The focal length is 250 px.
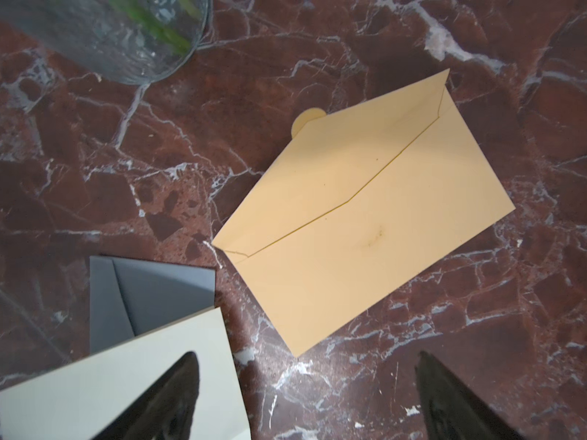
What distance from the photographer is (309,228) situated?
0.212 meters

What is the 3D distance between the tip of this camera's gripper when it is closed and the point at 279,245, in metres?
0.125

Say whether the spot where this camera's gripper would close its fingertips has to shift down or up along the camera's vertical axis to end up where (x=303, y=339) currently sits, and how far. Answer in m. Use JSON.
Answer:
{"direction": "down", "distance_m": 0.048}

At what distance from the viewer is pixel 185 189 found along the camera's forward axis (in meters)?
0.218

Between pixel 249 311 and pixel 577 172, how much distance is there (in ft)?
0.968

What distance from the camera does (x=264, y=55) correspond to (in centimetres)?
20.4

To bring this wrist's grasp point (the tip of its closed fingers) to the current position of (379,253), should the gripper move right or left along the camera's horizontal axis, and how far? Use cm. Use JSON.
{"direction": "right", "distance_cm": 6.8}

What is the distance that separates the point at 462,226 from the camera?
200mm

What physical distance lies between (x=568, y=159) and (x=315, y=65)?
0.218m

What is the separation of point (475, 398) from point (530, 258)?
0.655 feet

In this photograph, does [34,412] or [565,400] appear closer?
[34,412]

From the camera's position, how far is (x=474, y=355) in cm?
20.9

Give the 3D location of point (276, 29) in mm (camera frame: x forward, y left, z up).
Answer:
(201, 13, 143)

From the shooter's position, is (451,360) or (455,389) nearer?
(455,389)

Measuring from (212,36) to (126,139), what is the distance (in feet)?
0.355

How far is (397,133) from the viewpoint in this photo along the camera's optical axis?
199 mm

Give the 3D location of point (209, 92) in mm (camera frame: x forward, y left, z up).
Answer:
(210, 69, 98)

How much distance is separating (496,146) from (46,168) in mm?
382

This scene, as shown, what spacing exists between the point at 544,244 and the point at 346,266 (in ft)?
0.548

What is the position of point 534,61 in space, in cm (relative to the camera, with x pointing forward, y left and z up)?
(18.6, -19.0, 11.7)

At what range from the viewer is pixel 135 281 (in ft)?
0.748

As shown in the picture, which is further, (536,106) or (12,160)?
(12,160)

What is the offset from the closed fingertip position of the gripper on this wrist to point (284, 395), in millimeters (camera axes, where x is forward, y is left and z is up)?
(132, 14, -99)

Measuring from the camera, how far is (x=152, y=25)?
0.173 meters

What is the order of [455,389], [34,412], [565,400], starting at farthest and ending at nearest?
[565,400], [34,412], [455,389]

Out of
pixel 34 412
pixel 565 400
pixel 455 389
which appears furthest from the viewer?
pixel 565 400

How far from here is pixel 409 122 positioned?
0.648 ft
